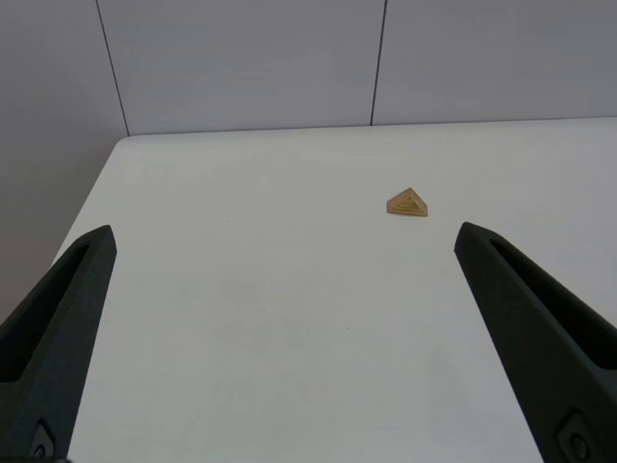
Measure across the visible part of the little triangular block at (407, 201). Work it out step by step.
Actual size ~ 4.1 cm
Opposite edges: (390, 200), (424, 202)
Size in the image = sqrt((424 - 390)**2 + (202 - 200)**2) = 34 px
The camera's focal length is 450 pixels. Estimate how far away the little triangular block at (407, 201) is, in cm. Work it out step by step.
Depth = focal length * actual size / size in the image = 450 * 4.1 / 34 = 54.3 cm
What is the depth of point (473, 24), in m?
0.622
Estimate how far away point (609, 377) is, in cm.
7.2
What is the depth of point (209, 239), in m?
0.516
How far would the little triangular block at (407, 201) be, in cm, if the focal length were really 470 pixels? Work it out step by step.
Depth = focal length * actual size / size in the image = 470 * 4.1 / 34 = 56.7 cm
